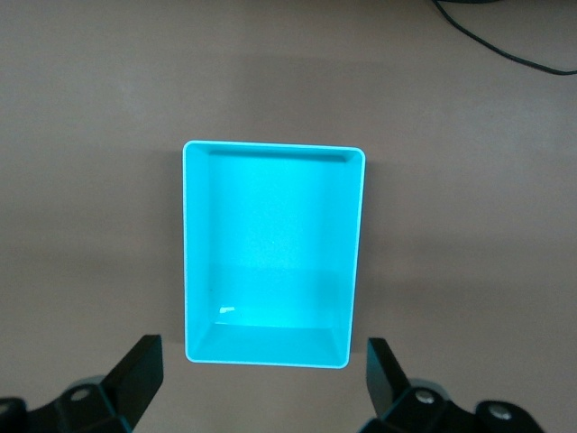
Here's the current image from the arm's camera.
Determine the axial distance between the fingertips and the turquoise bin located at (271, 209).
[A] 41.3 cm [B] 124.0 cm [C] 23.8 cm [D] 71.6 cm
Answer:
A
